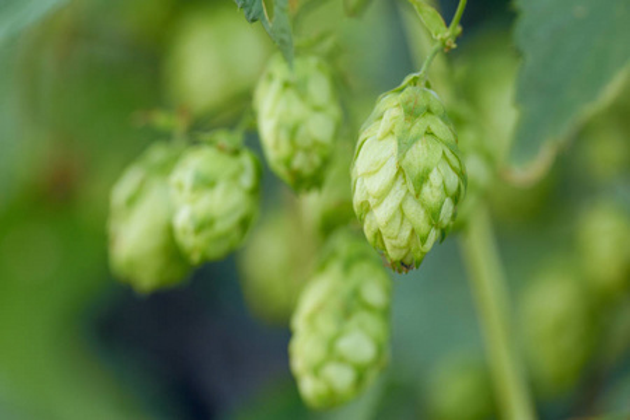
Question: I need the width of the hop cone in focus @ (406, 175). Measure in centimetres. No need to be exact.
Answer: Something like 2 centimetres.

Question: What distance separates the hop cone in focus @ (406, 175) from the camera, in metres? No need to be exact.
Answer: That's 0.27 metres.

